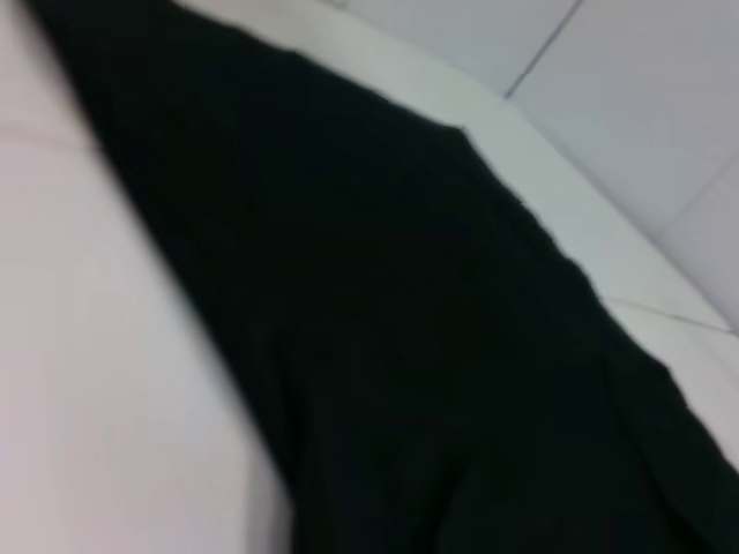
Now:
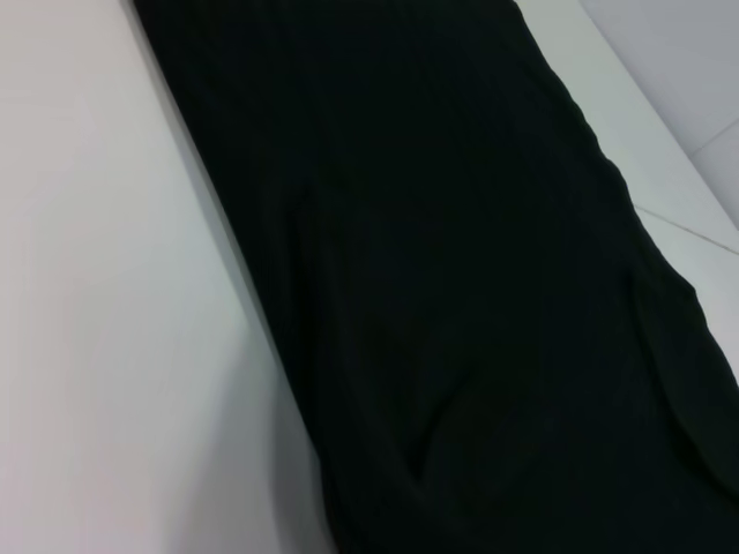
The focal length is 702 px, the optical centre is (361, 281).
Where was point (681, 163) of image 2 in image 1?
[647, 248]
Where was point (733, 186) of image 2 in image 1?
[700, 265]
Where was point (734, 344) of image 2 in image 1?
[719, 417]
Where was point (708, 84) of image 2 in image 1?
[661, 174]
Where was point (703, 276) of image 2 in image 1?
[680, 354]
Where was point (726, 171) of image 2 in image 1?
[691, 252]
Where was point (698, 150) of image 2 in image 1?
[661, 235]
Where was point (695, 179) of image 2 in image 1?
[663, 262]
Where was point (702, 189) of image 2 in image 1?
[671, 271]
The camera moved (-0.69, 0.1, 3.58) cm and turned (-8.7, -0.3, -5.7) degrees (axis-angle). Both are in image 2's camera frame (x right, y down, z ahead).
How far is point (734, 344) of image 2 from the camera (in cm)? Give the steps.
In image 1: (719, 417)
Lens distortion: small
With the camera's turn undone = (719, 417) rotated by (8.7, 0.3, 5.7) degrees = (706, 343)
Shift in x = 706 - 734 = -28 px
Pixels from centre = 706 - 361 = 345 px
Depth = (focal length * move right - pixels from centre * move ahead) / shift = (702 * (-0.69) - 345 * 3.58) / (-28) = (-484.38 - 1235.1) / (-28) = -1719.48 / (-28) = 61.4 cm
